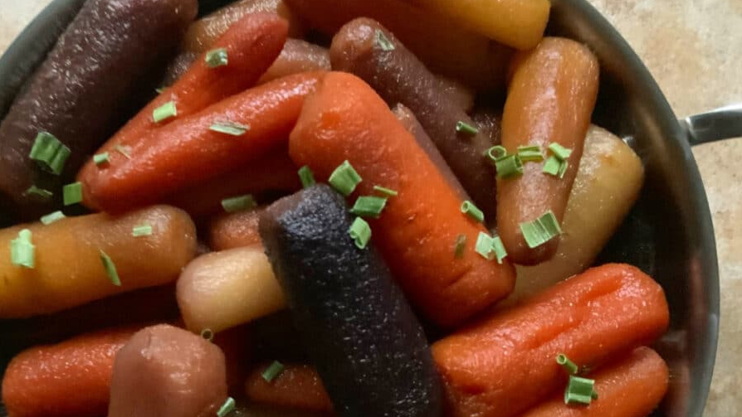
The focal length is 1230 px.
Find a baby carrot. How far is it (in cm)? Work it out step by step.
Pixel: (414, 208)
Edge pixels: (319, 84), (482, 308)
Size in the image = sqrt((482 - 319)^2 + (308 - 84)^2) = 277 px
True size: about 5.5 cm
Depth = focal length * true size / size in the image = 1230 * 5.5 / 277 = 24.4 cm
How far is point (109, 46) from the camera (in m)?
0.26
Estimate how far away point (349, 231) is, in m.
0.23
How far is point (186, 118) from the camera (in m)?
0.26
